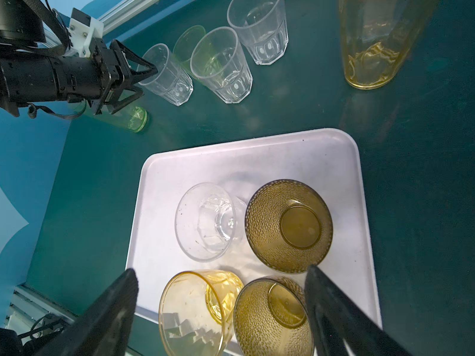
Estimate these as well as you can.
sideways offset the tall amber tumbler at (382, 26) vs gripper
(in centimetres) right by 15 centimetres
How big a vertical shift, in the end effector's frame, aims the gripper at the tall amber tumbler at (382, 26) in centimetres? up by 12 centimetres
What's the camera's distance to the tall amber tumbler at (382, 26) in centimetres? 18 centimetres
